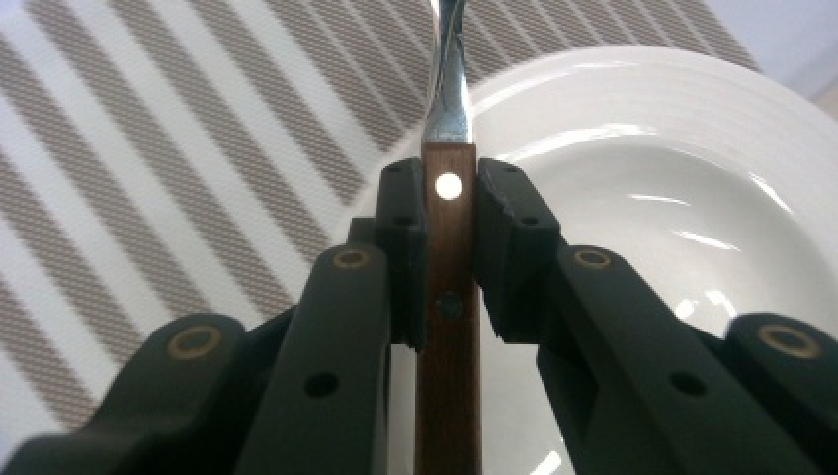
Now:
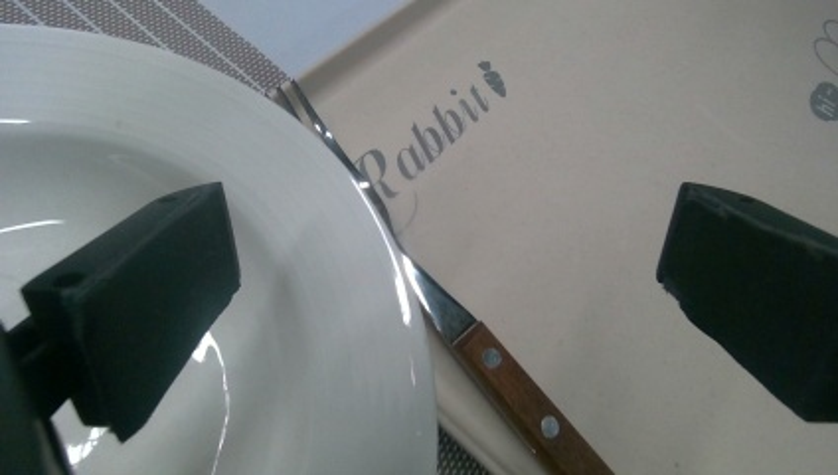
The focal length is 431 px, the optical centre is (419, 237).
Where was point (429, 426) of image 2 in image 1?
out of view
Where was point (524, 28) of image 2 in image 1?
out of view
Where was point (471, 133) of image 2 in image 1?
out of view
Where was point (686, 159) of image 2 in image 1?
out of view
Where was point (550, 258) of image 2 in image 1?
out of view
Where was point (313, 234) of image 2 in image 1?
out of view
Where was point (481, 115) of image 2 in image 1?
out of view
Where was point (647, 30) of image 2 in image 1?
out of view
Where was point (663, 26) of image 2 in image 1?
out of view
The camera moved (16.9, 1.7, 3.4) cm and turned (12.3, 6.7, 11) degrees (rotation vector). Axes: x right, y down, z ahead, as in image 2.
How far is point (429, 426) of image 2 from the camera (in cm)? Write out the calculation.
Match in image 1: out of view, so can't triangulate
Estimated depth ≈ 10.6 cm
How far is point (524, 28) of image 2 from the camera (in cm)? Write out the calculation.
Match in image 1: out of view, so can't triangulate
Estimated depth ≈ 20.6 cm
